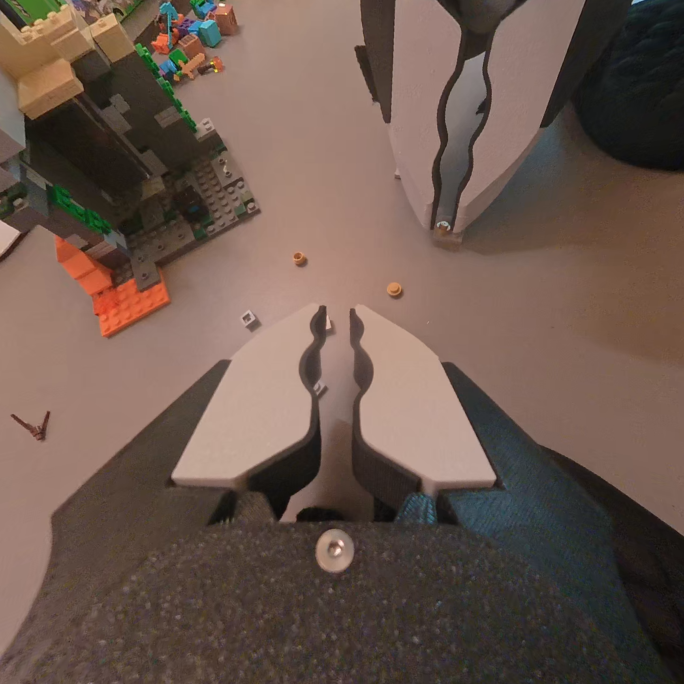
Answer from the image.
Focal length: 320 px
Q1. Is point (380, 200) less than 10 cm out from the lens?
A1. No

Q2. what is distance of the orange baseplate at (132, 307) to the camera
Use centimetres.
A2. About 20.9 cm

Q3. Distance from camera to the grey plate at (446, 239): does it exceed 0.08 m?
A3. Yes

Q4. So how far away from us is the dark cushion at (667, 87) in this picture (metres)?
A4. About 0.163 m

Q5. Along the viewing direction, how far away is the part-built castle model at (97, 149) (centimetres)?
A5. About 21.3 cm

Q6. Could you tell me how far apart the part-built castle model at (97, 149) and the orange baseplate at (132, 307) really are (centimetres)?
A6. About 11.3 cm

